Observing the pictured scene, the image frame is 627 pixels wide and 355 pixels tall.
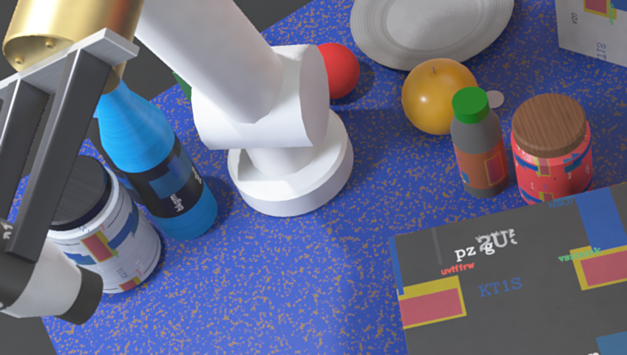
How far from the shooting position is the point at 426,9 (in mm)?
1041

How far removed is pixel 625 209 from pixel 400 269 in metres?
0.186

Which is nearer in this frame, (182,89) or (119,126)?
(119,126)

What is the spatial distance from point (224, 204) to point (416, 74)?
0.227 metres

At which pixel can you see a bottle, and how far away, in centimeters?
(46,284), 49.6 centimeters

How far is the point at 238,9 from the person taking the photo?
2.448 ft

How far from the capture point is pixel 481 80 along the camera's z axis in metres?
0.971

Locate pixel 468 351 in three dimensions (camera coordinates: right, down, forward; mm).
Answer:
(118, 133, 746)

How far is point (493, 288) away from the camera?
77.1 cm

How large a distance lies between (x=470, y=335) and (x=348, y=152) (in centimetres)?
24.6

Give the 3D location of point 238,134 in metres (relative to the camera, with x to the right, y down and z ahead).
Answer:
(-0.066, -0.037, 0.859)

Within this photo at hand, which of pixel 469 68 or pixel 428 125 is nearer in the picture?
pixel 428 125

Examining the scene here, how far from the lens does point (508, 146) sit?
91.7 centimetres

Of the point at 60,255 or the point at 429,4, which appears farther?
the point at 429,4

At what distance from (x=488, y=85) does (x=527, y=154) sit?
6.75 inches

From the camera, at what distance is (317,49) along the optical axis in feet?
2.885

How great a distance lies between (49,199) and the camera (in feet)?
1.613

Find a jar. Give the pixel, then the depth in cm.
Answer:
(551,148), 78.8 cm

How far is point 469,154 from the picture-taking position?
0.840 m
